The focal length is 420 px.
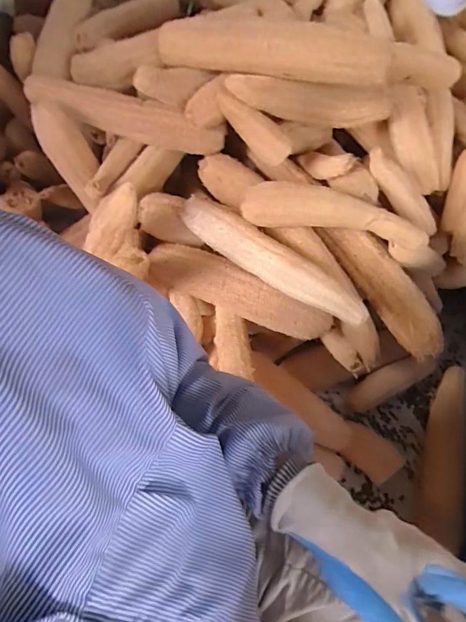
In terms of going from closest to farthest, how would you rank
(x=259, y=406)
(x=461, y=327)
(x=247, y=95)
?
(x=259, y=406), (x=247, y=95), (x=461, y=327)

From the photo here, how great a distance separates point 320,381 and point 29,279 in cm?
83.0

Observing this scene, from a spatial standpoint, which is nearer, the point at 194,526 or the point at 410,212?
the point at 194,526

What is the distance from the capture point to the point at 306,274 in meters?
0.72

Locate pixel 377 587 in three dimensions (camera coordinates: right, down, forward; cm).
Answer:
(9.3, 17.8, 27.2)

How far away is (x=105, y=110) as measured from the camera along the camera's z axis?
87.1cm

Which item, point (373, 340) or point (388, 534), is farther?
point (373, 340)

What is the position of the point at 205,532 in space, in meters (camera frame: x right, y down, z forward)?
(-0.021, 0.168, 0.321)

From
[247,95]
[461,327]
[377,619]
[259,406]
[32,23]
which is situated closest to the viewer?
[377,619]

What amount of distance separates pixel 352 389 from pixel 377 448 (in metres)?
0.20

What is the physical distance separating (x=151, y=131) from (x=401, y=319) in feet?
2.07

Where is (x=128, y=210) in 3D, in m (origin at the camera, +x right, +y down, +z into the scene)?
(-0.171, -0.163, 0.690)

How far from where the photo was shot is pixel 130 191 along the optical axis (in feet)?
2.17

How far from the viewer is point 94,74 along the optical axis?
2.997 ft

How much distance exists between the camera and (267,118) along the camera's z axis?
796 millimetres

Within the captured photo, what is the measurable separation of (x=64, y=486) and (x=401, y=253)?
0.73 m

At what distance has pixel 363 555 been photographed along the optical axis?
28.4 cm

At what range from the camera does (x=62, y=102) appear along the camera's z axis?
0.87 m

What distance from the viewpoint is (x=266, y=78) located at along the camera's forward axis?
0.75 metres

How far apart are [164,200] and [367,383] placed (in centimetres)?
61.1

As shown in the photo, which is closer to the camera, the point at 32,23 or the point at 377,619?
the point at 377,619

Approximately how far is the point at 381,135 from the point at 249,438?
824 millimetres

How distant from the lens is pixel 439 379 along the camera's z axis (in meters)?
1.05
